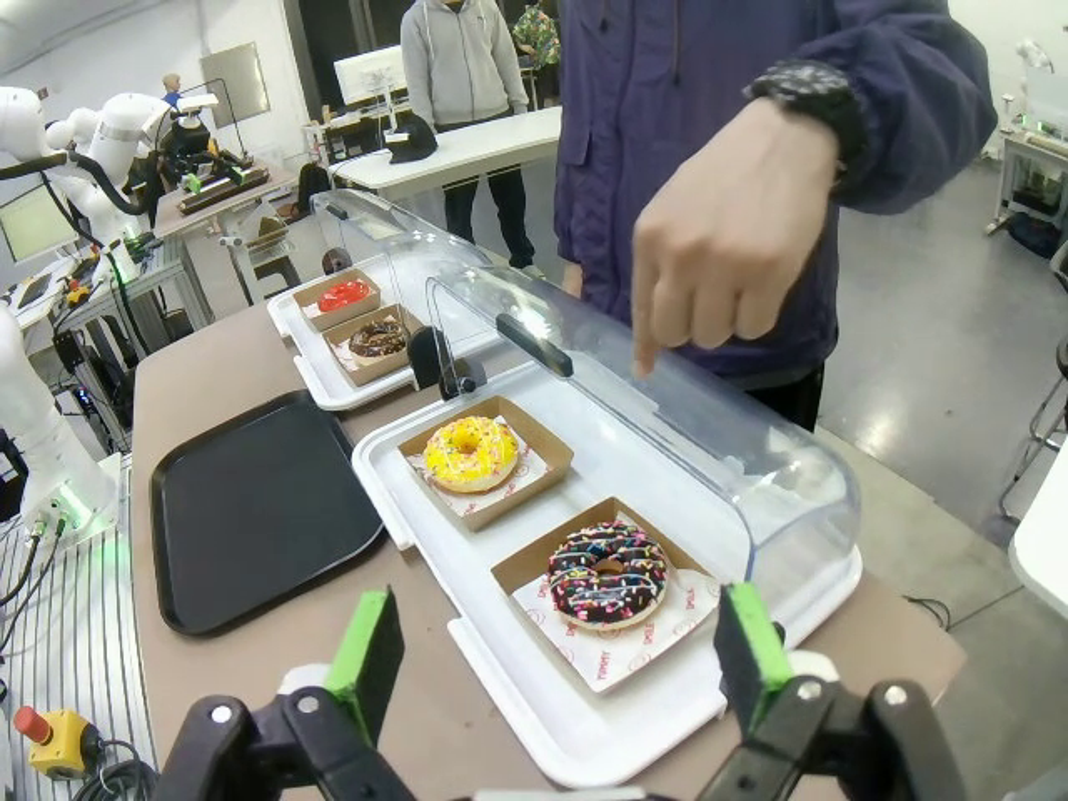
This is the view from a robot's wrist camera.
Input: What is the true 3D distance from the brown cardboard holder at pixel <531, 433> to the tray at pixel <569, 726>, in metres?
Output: Approx. 0.314 m.
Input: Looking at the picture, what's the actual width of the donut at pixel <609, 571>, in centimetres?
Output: Approx. 9.1 cm.
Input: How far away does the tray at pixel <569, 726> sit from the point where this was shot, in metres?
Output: Approx. 0.385 m.
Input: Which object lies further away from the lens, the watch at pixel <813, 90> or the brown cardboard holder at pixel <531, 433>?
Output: The brown cardboard holder.
